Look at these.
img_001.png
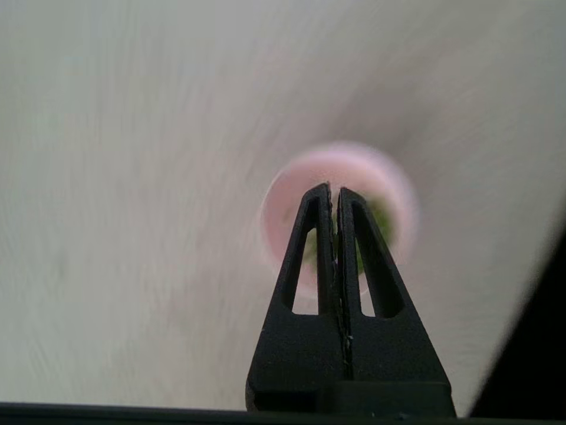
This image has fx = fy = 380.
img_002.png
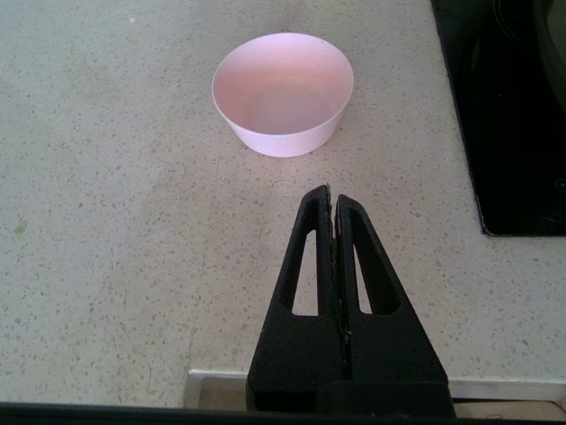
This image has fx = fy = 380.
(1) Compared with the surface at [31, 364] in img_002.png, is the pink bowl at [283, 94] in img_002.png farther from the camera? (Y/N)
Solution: Y
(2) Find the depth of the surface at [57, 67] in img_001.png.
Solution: It's about 36.0 cm away.
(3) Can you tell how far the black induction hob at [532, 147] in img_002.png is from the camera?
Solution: I'd say 32.2 cm.
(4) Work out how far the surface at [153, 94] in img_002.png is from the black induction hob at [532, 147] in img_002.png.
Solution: It's about 35.8 cm.
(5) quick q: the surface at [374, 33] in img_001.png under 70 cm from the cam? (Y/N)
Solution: Y
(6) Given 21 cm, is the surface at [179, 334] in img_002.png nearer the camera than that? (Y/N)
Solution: N
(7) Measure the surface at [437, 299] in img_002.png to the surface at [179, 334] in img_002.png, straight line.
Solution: Estimated: 18.6 cm.
